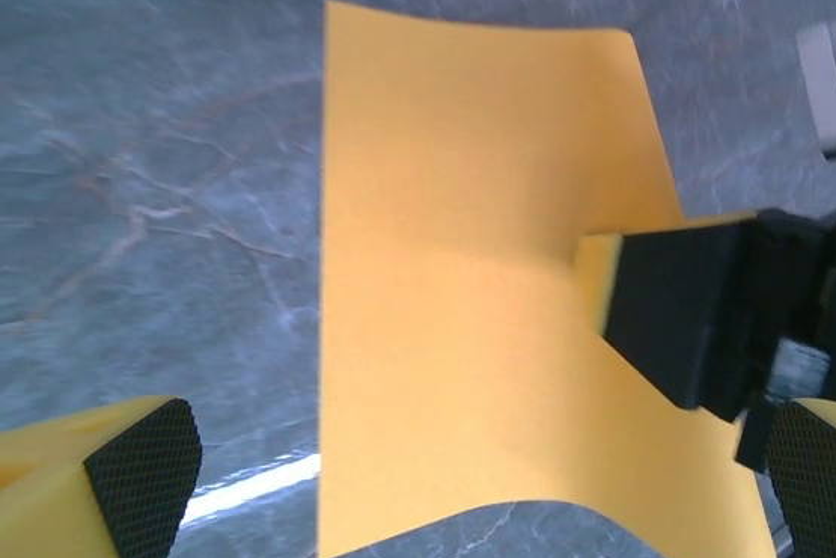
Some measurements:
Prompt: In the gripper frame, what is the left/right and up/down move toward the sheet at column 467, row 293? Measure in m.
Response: 0.006 meters to the left and 0.059 meters down

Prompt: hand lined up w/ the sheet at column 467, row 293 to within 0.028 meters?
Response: No

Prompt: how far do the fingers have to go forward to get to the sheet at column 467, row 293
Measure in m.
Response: Roughly 0.121 meters

